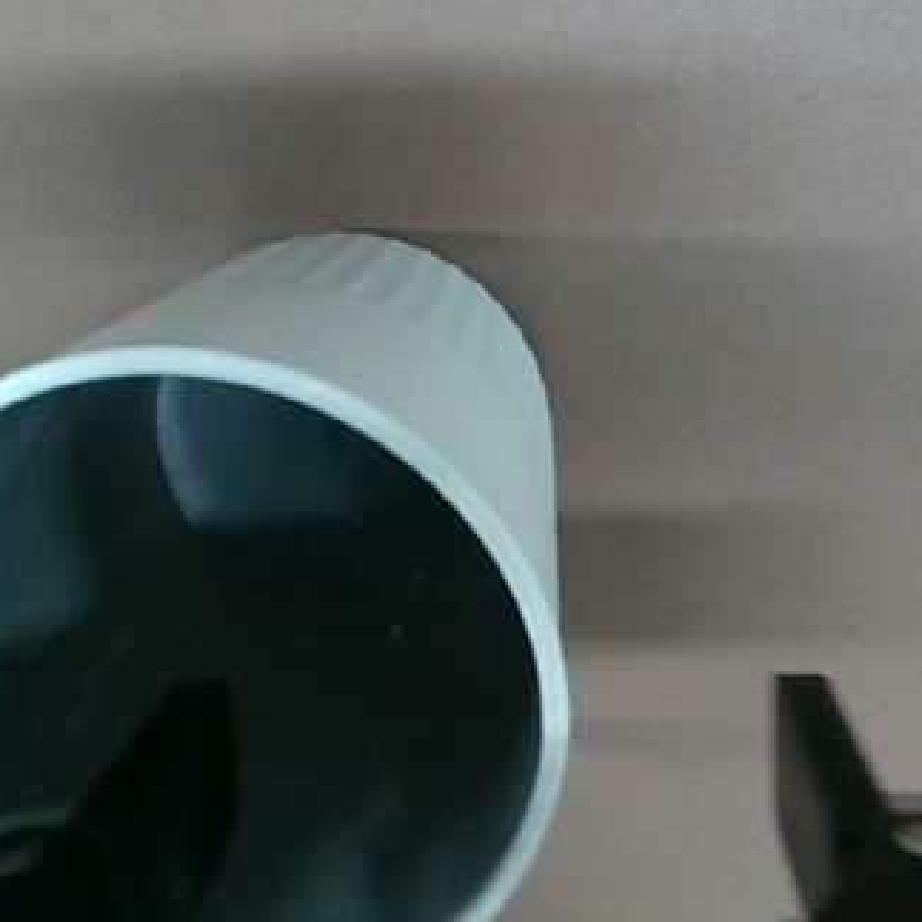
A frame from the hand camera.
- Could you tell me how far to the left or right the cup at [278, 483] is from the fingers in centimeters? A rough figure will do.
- left 4 cm
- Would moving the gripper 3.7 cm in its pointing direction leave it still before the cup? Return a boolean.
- true
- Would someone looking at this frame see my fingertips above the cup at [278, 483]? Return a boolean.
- false
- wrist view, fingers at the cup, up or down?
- up
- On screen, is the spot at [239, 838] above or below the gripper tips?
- below
